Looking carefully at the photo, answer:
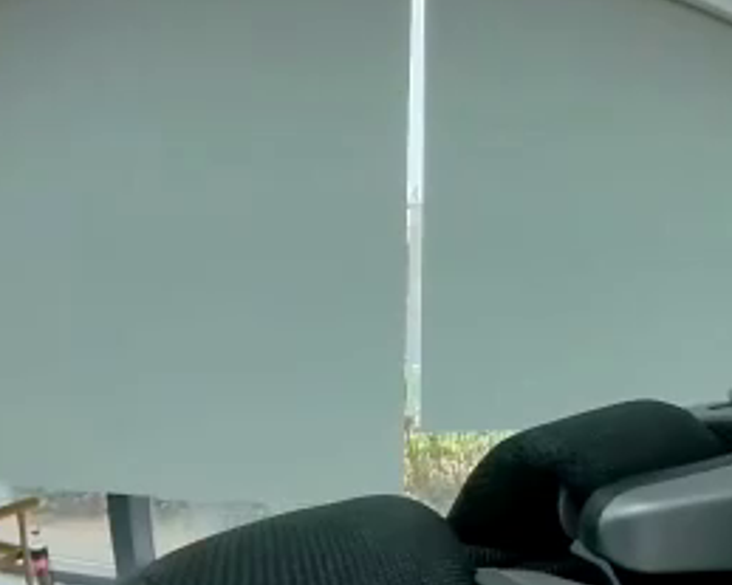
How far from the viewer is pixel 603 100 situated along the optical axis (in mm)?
1263

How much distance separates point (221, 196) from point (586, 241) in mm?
1064

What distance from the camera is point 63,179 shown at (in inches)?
48.87

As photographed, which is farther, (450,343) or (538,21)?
(538,21)

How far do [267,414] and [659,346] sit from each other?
119.2 centimetres

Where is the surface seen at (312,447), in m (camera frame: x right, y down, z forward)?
(-0.151, 0.410, 1.099)

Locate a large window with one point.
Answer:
(374, 187)

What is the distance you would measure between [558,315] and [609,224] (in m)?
0.34

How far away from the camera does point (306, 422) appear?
1.11 metres

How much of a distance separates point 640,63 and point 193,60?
1509 millimetres

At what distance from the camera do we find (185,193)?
1.22 m

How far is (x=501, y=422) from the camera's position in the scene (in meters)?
1.09

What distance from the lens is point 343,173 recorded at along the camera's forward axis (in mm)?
1217

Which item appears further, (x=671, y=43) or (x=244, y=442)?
(x=671, y=43)

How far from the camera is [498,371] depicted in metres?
1.12

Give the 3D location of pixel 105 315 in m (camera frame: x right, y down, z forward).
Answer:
(-0.745, 0.047, 1.170)

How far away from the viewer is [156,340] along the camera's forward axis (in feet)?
3.79

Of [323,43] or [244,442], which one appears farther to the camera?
[323,43]
